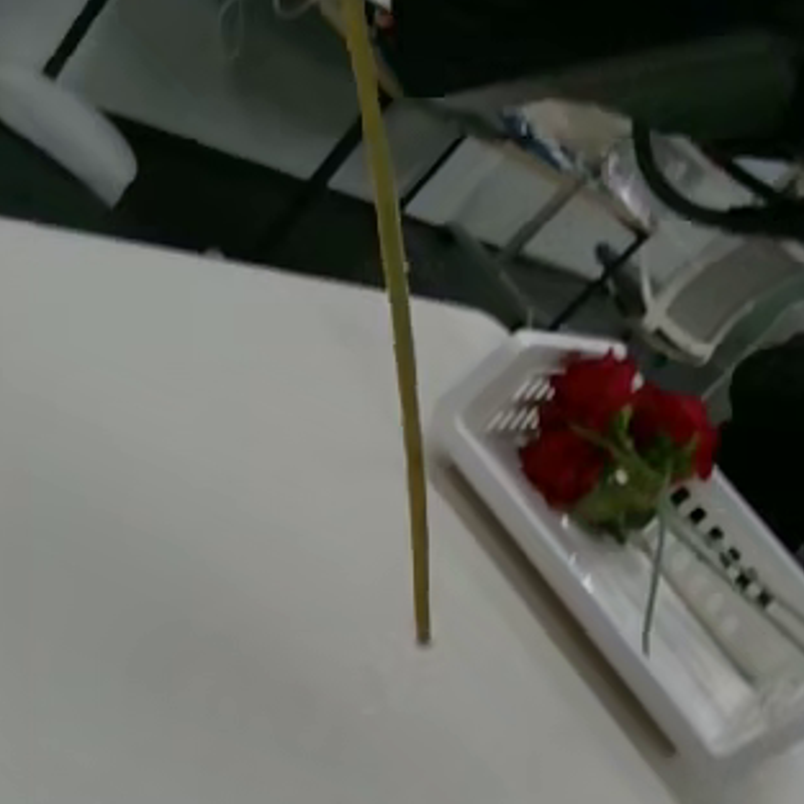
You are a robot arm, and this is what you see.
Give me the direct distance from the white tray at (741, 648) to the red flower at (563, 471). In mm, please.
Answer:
Around 257 millimeters.
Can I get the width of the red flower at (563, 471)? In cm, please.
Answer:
It's about 6.4 centimeters across.
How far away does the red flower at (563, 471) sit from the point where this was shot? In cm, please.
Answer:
Approximately 86.1 centimeters.
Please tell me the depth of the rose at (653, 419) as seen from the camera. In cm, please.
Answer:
Depth: 88.6 centimeters.
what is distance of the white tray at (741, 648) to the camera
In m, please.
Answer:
It's 0.948 meters away.
